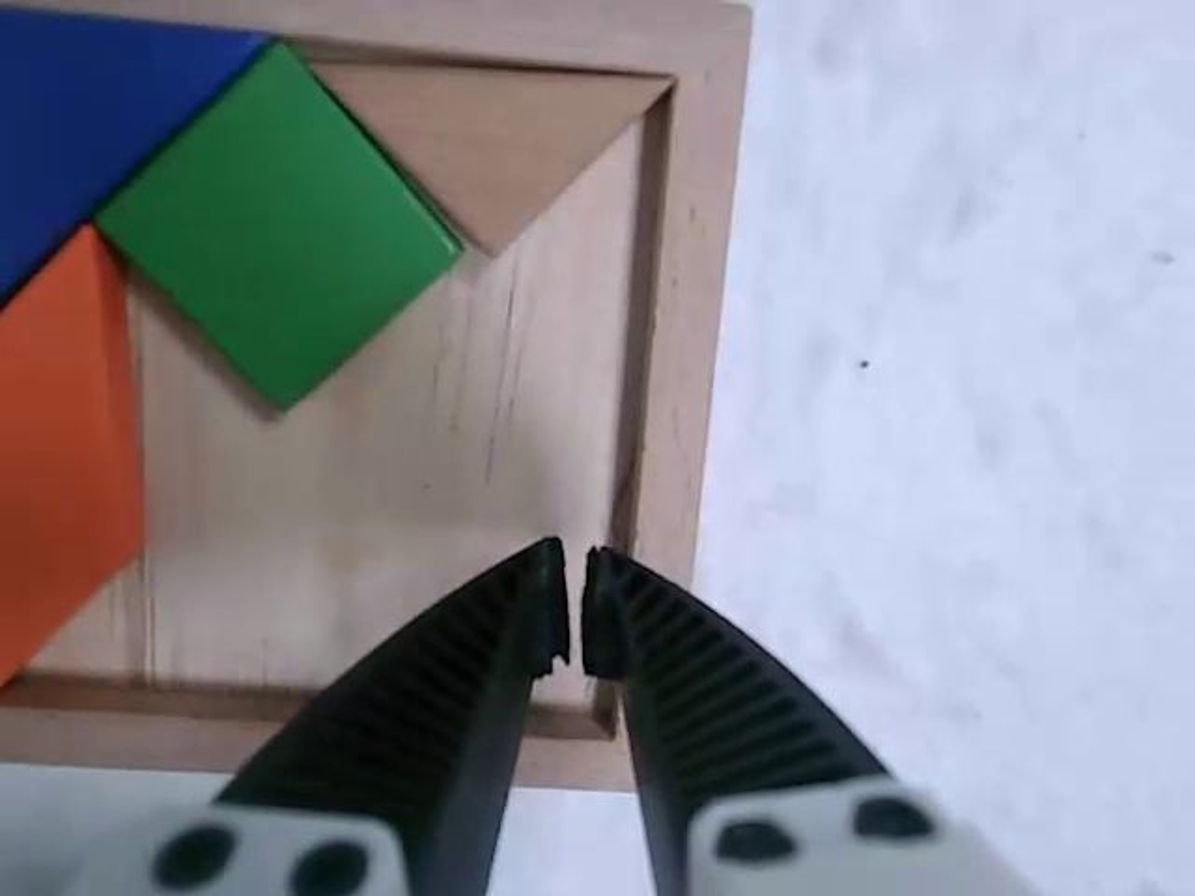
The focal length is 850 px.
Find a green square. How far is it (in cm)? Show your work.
Location: (275, 224)
Edges: (192, 317), (373, 143)
Size in pixels = √((373 − 192)² + (317 − 143)²) = 251 px
True size ≈ 3.5 cm
Distance = focal length × true size / size in pixels = 850 × 3.5 / 251 = 11.9 cm
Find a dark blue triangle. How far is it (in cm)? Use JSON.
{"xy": [98, 92], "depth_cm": 11.0}
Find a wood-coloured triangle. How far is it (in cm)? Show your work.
Location: (492, 140)
Edges: (483, 248), (492, 67)
Size in pixels = √((492 − 483)² + (248 − 67)²) = 181 px
True size ≈ 2.3 cm
Distance = focal length × true size / size in pixels = 850 × 2.3 / 181 = 10.8 cm
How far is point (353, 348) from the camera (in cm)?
12.1
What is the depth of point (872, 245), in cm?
12.8
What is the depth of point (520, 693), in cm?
11.0
